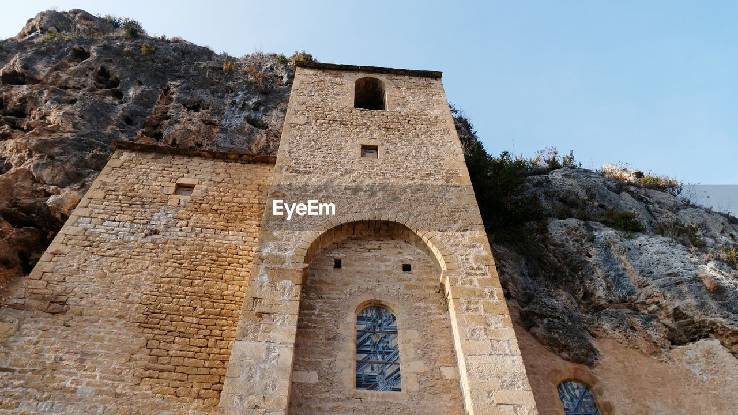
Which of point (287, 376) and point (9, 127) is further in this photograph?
point (9, 127)

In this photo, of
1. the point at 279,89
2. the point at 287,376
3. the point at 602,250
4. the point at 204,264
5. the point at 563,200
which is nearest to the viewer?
the point at 287,376

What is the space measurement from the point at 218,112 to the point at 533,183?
9453mm

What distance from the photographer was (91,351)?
19.9 feet

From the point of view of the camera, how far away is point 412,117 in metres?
9.98

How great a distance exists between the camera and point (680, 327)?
757cm

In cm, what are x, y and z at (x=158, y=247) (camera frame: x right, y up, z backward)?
(-354, -67, -746)

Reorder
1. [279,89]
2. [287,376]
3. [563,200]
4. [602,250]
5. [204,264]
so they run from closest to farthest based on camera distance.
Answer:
[287,376] → [204,264] → [602,250] → [563,200] → [279,89]

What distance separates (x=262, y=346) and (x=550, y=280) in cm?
633

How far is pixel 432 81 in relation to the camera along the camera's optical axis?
11297mm

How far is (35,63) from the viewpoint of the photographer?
42.8 feet

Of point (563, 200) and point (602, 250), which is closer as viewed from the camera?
point (602, 250)

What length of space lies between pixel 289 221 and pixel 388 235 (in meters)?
1.70

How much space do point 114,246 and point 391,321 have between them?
474cm

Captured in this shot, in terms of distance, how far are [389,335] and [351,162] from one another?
351 cm

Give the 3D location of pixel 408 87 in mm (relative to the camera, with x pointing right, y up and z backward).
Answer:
(980, 2969, -11031)

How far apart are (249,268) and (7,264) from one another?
4.68 metres

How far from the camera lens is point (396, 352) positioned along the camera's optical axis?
20.2ft

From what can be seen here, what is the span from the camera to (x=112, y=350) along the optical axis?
6121 millimetres

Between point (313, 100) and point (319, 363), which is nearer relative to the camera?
point (319, 363)

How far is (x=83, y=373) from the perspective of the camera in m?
5.83

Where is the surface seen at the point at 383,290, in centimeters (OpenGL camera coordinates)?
(22, -127, -684)

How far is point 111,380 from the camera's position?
229 inches
